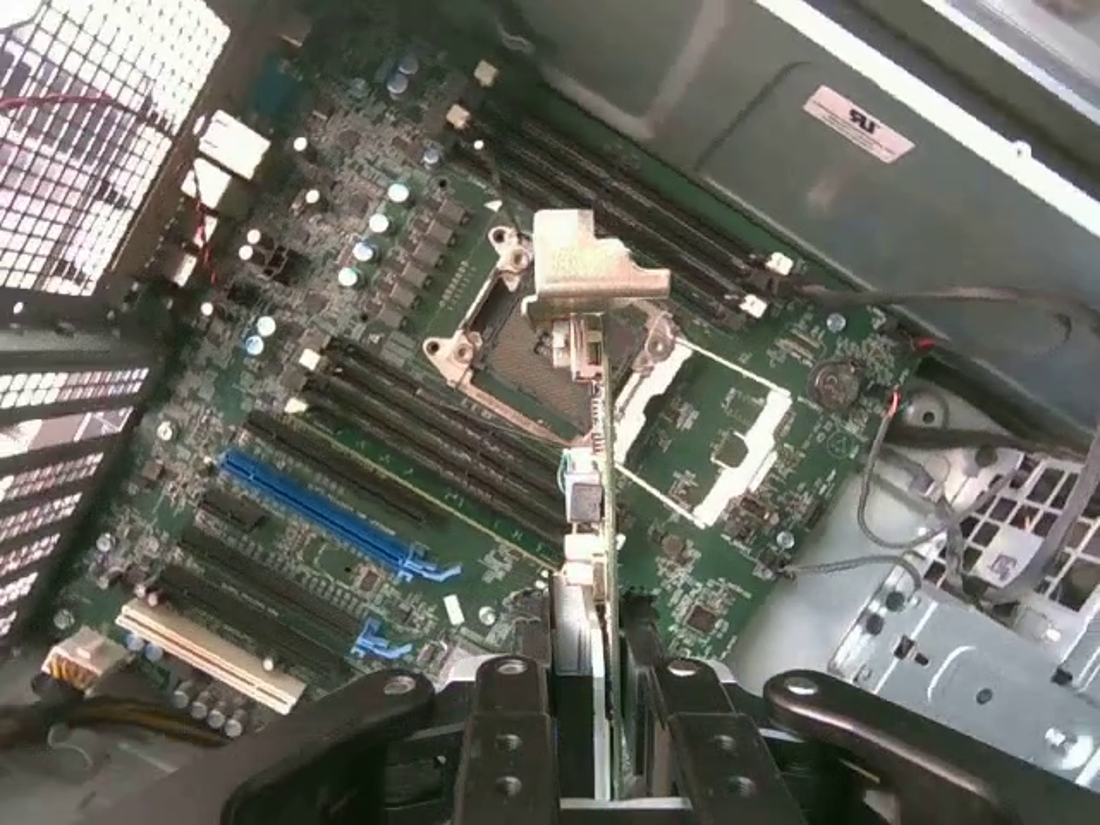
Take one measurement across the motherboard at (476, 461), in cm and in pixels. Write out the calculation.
True span ≈ 29.2 cm
Edge pixels: (180, 289), (749, 620)
Span in the image = √((749 − 180)² + (620 − 289)²) = 658 px
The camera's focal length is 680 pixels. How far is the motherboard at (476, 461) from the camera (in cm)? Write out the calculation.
Distance = focal length × true span / span in the image = 680 × 29.2 / 658 = 30.2 cm
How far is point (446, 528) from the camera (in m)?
0.305
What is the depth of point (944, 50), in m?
0.144
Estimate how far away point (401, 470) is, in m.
0.293
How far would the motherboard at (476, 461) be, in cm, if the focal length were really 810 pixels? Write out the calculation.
Distance = focal length × true span / span in the image = 810 × 29.2 / 658 = 35.9 cm
